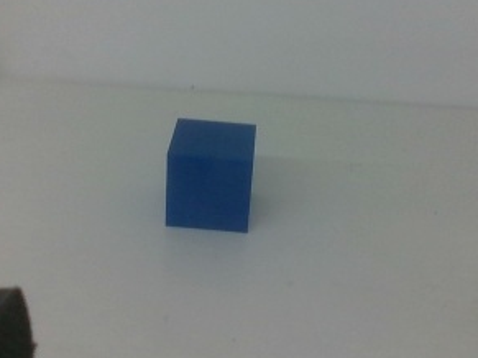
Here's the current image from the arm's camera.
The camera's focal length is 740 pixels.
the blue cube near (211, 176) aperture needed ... 5 centimetres.
